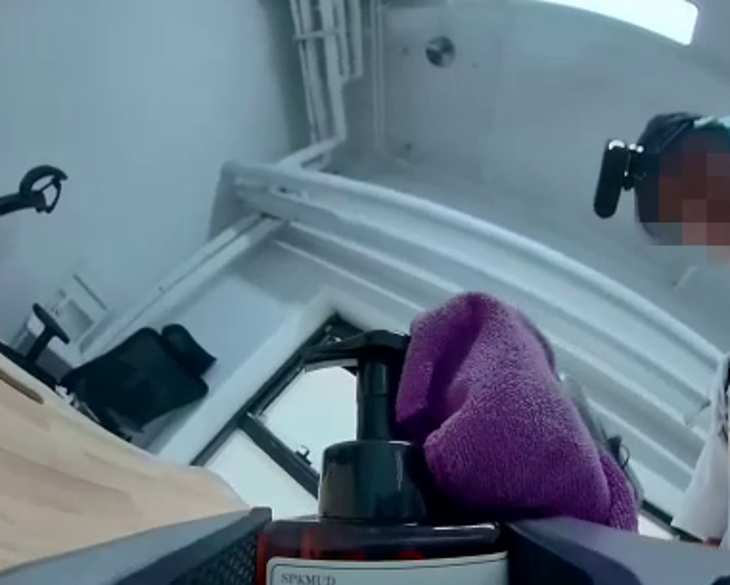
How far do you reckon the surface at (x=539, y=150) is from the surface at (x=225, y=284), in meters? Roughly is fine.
About 2.3 meters
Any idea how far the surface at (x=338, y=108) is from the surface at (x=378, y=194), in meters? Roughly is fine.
About 1.1 meters
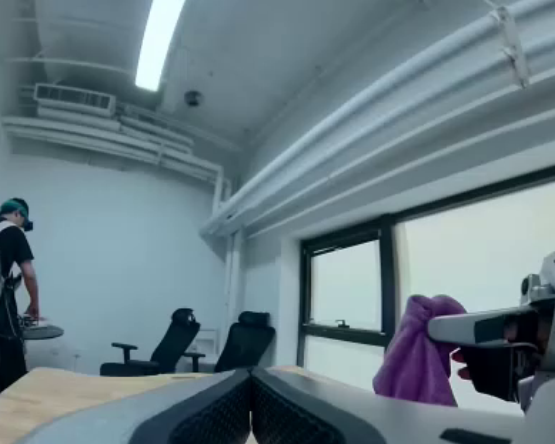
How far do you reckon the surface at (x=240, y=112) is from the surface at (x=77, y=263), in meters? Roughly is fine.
About 2.5 meters
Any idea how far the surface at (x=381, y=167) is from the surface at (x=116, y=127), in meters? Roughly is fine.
About 2.5 meters
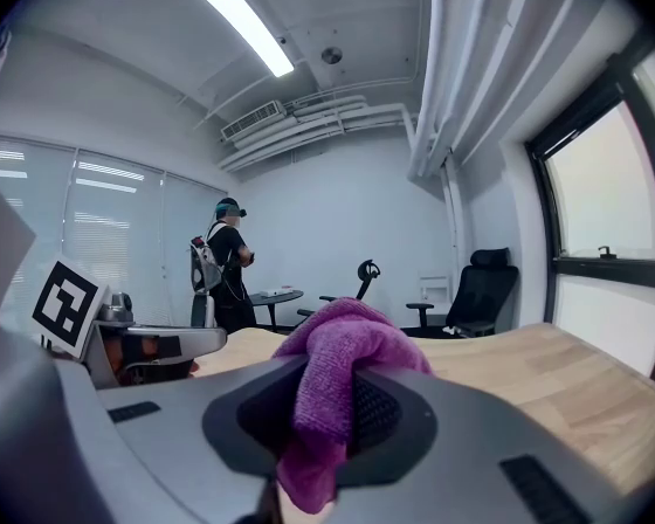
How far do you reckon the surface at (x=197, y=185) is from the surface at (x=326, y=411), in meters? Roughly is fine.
About 2.9 meters
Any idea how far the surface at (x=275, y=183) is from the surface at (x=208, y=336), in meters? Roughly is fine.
About 2.8 meters
